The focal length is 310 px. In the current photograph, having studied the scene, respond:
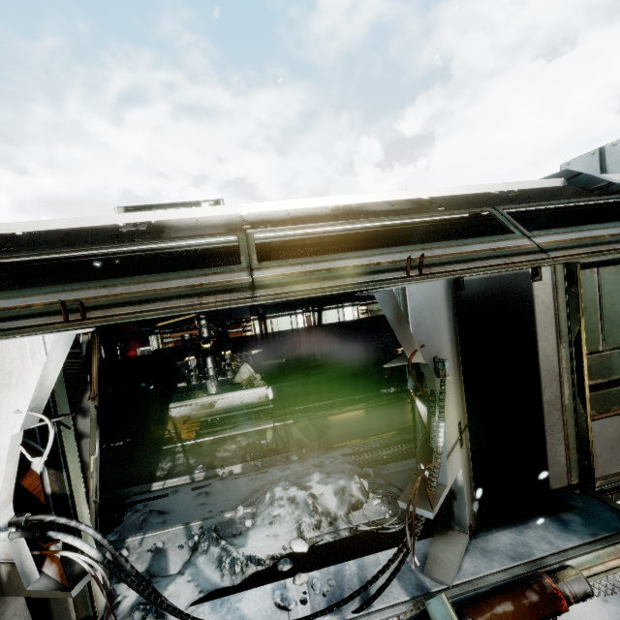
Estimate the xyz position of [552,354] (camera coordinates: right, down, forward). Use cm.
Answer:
(285, 52, 364)

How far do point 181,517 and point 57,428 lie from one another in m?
2.85

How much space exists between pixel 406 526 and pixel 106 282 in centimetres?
365

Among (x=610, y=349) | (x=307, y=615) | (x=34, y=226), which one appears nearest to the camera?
(x=307, y=615)

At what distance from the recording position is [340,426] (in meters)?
7.13

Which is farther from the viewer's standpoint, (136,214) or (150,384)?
(150,384)

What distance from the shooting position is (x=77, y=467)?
2.85 metres

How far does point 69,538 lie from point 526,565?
386 cm

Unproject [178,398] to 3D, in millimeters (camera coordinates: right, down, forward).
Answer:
(-3980, 2687, 9398)

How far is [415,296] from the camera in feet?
8.01

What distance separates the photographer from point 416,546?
3.21m

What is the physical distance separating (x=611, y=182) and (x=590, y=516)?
6.26 m

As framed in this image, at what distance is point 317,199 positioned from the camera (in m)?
6.07

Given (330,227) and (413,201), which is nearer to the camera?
(330,227)

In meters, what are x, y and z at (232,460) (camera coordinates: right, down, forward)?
(-1.55, 3.04, 6.26)

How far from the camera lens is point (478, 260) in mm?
3711

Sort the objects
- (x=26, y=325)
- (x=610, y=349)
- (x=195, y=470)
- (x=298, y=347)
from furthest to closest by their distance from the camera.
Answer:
(x=298, y=347) > (x=195, y=470) > (x=610, y=349) > (x=26, y=325)

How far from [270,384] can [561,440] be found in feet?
24.1

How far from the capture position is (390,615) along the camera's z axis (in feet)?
8.49

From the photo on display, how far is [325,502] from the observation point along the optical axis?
3871 mm

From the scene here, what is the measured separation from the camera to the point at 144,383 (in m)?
11.4

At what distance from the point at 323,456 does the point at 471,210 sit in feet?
16.2

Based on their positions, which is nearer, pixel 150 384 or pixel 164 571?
pixel 164 571
